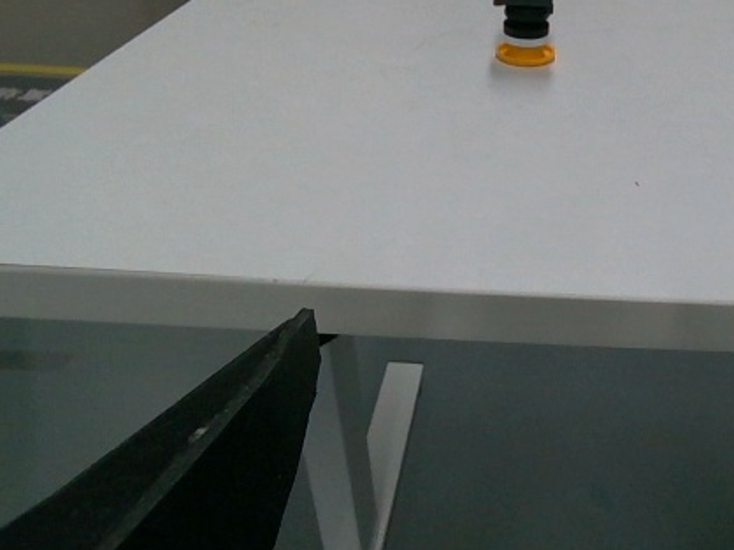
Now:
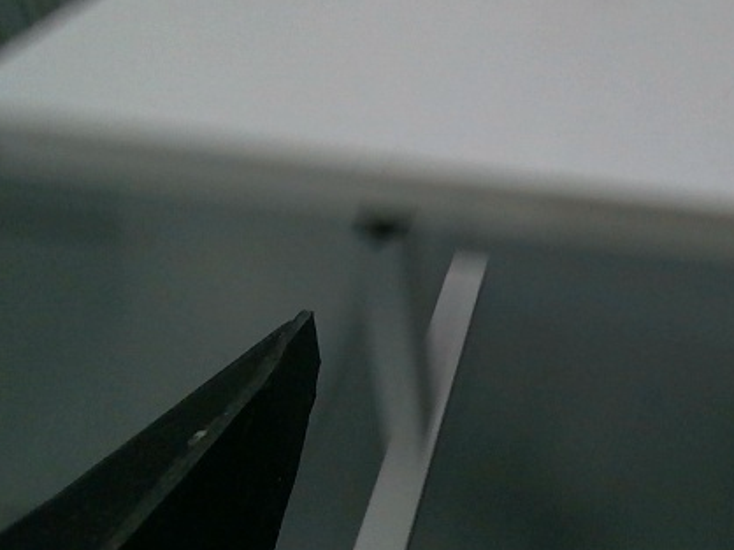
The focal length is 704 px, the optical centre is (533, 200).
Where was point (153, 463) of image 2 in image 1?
on the gripper
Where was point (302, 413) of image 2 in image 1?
on the gripper
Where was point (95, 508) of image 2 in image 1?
on the gripper
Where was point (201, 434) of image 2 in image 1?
on the gripper
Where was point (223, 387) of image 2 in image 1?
on the gripper
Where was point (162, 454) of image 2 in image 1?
on the gripper
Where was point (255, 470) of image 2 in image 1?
on the gripper
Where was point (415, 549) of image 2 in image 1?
out of view
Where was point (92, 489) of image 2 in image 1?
on the gripper
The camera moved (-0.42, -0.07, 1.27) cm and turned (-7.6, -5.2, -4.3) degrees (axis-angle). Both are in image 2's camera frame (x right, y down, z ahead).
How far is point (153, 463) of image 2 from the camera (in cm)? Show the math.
Match in image 1: it moves with the camera, so can't triangulate
Depth by eye ≈ 7.0 cm
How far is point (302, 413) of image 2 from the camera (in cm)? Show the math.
Match in image 1: it moves with the camera, so can't triangulate
Depth by eye ≈ 9.4 cm
